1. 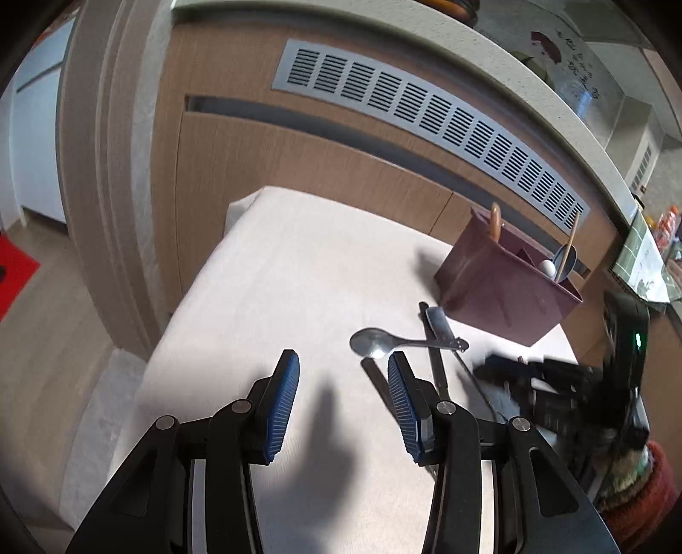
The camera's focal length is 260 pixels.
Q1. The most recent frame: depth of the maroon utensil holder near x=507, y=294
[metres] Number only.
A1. 0.242

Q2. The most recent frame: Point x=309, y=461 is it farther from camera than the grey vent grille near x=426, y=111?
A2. no

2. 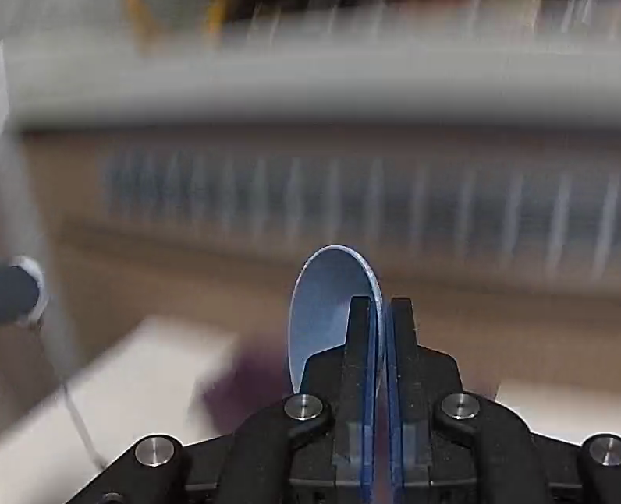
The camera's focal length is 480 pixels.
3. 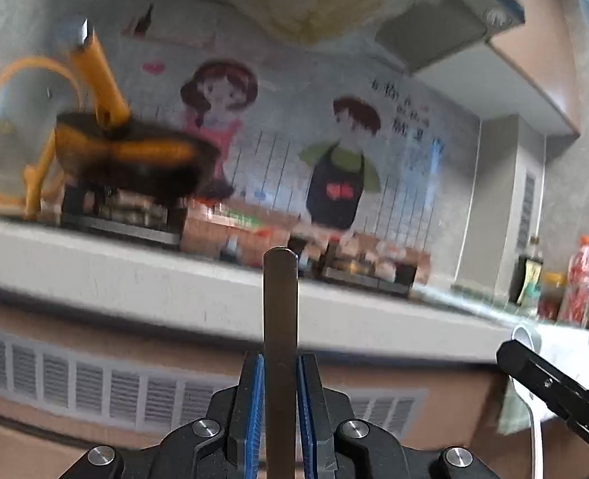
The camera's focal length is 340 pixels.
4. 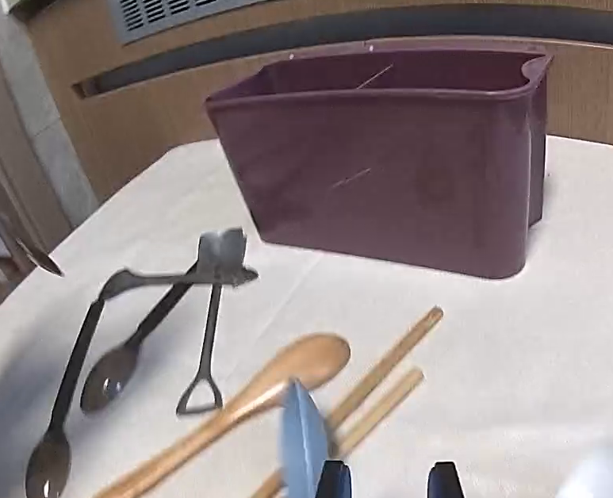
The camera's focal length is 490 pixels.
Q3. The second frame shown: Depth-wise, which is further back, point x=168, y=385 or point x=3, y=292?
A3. point x=168, y=385

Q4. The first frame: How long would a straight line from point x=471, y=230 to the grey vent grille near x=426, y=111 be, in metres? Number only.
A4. 0.177

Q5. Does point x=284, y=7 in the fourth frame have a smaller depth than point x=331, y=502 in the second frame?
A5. no

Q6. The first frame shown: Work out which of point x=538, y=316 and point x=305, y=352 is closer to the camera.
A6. point x=305, y=352

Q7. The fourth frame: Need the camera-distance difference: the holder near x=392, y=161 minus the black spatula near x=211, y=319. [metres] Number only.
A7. -0.047

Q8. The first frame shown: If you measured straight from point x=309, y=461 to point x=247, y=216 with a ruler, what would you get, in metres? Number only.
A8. 0.263

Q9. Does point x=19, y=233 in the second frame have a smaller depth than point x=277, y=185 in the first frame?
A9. no

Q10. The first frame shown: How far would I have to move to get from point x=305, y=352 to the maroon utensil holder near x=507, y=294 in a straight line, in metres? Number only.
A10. 0.216

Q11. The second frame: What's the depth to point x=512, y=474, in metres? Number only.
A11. 0.063

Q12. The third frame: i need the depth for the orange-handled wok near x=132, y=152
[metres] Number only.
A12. 0.415

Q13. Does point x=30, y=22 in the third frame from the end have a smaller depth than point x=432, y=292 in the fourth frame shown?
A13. no

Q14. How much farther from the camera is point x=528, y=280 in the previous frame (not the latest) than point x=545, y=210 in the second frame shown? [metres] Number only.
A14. 0.562

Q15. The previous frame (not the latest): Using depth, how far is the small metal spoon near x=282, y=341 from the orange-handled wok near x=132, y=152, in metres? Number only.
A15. 0.408

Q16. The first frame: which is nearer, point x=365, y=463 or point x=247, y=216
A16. point x=365, y=463

